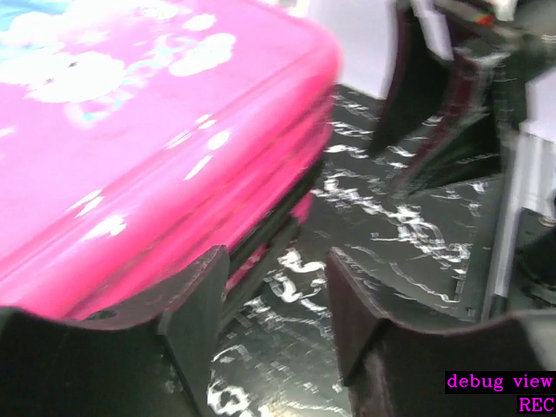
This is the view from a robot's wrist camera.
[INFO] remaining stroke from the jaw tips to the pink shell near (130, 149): 2.4 inches.
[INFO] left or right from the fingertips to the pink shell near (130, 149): Left.
